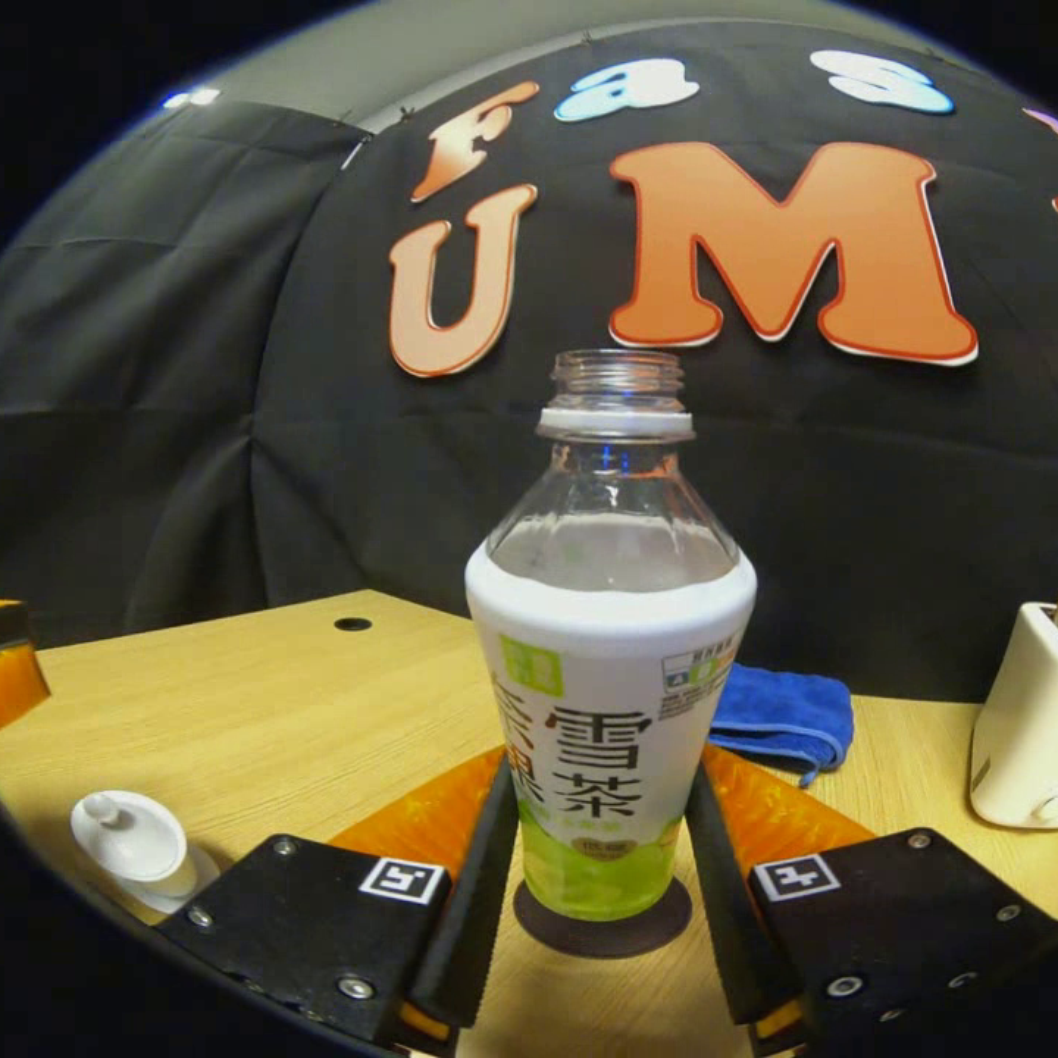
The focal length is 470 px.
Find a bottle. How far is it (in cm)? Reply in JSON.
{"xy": [609, 567], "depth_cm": 8.0}
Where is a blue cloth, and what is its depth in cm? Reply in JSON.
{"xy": [785, 710], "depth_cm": 34.9}
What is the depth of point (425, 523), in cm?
63.7
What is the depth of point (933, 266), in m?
0.27
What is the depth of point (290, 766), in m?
0.26
